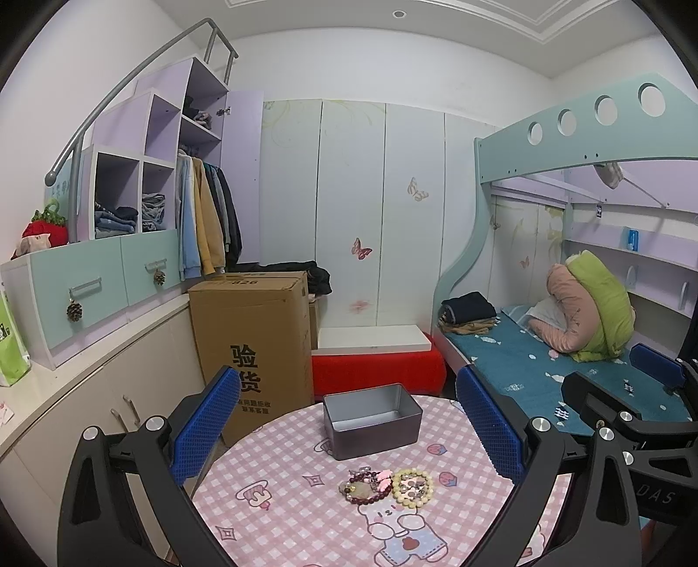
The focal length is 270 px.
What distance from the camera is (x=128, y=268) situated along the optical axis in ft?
2.224

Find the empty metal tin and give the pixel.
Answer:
[373,421]

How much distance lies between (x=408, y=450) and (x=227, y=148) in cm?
170.4

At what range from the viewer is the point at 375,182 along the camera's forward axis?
5.073 feet

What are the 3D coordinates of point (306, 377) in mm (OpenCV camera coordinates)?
(-194, 375, 1144)

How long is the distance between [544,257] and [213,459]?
252.2cm

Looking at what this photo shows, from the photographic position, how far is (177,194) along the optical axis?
95.8cm

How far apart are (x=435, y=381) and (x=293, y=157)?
1.602m

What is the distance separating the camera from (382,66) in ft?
4.394

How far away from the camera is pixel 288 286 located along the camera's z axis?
0.944 m

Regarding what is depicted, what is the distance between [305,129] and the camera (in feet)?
4.704

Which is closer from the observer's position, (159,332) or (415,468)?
(415,468)

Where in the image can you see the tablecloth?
(306,515)

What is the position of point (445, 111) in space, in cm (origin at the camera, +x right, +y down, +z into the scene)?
(63.8, -121.6, 143.9)

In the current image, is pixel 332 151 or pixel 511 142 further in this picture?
pixel 332 151

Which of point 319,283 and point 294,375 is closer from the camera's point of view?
point 294,375

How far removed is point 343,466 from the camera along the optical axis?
1.151 feet

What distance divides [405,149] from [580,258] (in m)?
1.297

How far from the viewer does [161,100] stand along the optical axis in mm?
679
